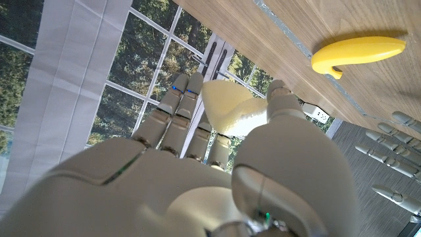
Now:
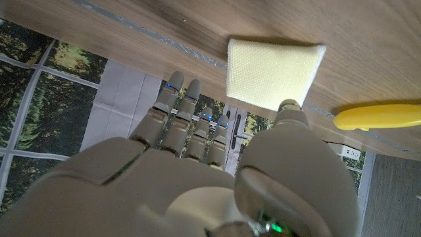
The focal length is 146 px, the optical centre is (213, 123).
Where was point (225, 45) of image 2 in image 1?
out of view
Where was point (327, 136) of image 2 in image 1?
[306, 95]
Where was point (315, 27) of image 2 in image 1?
out of view
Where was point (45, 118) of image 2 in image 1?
out of view
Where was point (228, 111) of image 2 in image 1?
[214, 42]
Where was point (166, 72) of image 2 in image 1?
out of view
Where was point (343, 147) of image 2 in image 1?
[316, 109]
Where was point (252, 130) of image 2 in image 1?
[236, 70]
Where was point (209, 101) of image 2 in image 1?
[195, 23]
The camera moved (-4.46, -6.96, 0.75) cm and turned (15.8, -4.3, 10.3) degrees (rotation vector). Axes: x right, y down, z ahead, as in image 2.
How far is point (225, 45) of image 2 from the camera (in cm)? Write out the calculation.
In image 1: out of view, so can't triangulate
Depth ≈ 19.9 cm
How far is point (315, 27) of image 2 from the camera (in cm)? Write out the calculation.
In image 1: out of view, so can't triangulate
Depth ≈ 13.3 cm
